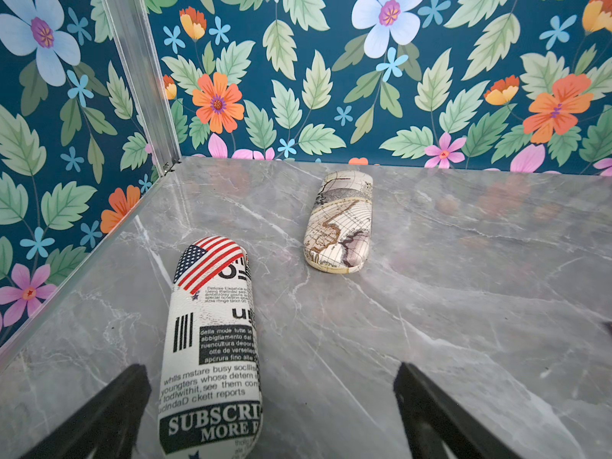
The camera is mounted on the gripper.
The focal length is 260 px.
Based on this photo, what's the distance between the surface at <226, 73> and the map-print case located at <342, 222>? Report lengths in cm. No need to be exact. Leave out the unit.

30

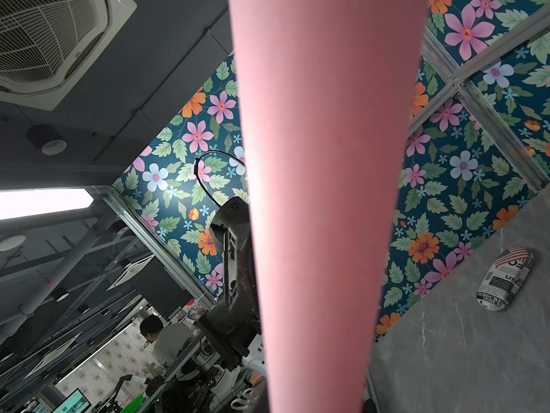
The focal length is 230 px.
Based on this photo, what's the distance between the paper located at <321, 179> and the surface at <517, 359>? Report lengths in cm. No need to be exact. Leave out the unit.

61

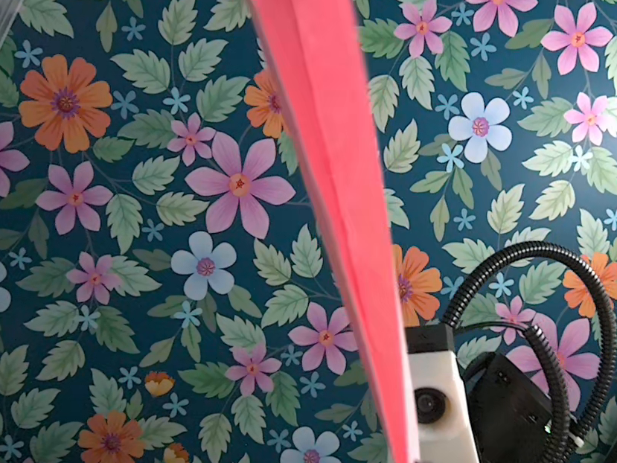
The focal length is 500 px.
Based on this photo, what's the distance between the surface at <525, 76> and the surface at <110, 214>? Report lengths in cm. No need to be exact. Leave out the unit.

59

